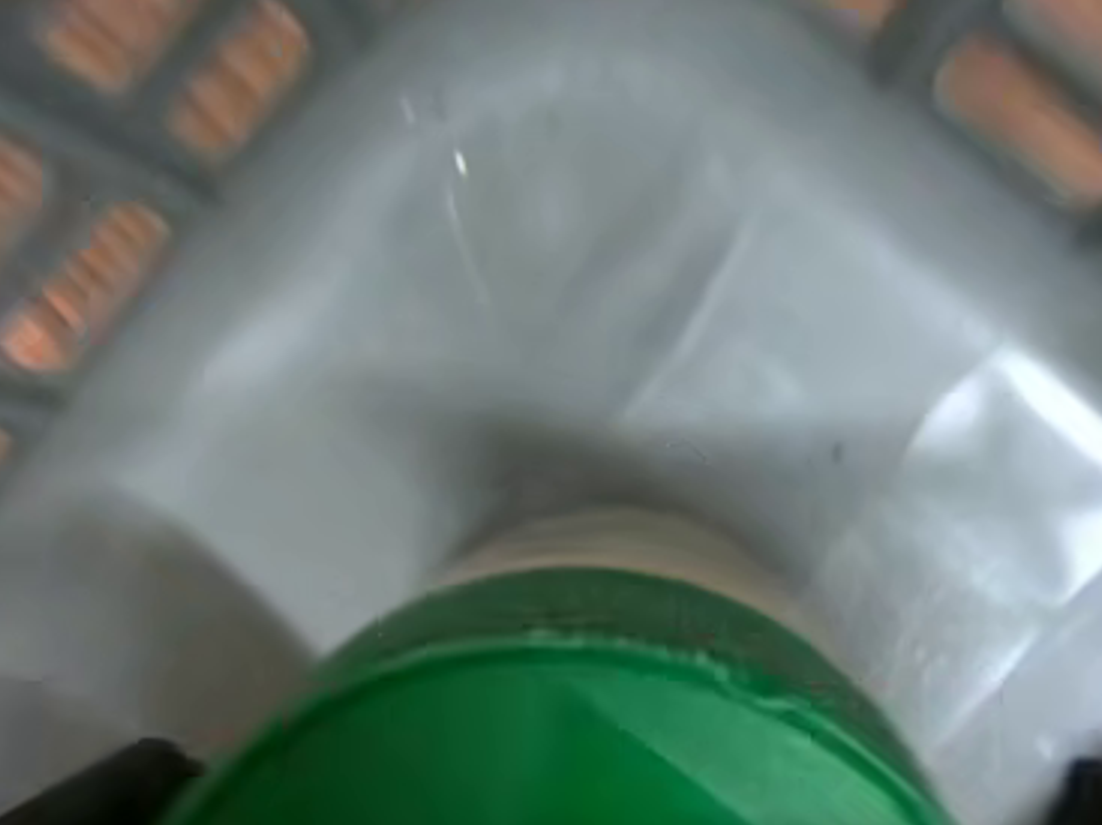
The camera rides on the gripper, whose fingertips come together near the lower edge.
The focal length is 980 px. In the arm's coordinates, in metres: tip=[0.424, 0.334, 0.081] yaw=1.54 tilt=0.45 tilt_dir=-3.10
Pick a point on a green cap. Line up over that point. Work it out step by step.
Green cap: at (560, 796)
Going straight down, the gripper lands at: (613, 801)
Gap right in the picture ~ -0.002 m
Gap up in the picture ~ 0.012 m
Picture right, in the arm's axes = (cos(yaw), sin(yaw)) = (cos(1.54), sin(1.54)) = (0.031, 1.000)
Picture up, in the arm's axes = (-sin(yaw), cos(yaw)) = (-1.000, 0.031)
Move = gap right * picture right + gap up * picture up = -0.002 * (0.031, 1.000) + 0.012 * (-1.000, 0.031) = (-0.012, -0.002) m
Goal = tip + move = (0.424, 0.334) + (-0.012, -0.002) = (0.412, 0.332) m
Distance to move = sqrt((-0.012)**2 + (-0.002)**2) = 0.012 m
Already lined up (within 0.02 m)? 0.012 < 0.02, so yes
